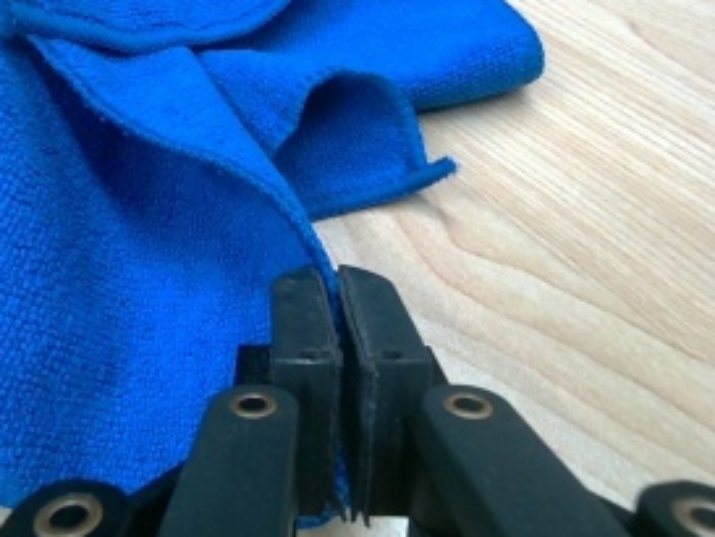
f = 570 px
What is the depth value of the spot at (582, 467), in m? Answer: 0.124 meters
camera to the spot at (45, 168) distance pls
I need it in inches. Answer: 3.7 inches
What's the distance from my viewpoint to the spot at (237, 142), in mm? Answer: 100 millimeters
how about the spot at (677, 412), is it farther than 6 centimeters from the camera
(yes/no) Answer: Yes
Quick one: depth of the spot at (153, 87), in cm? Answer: 11.9 centimeters
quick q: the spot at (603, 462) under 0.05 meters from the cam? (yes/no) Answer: No
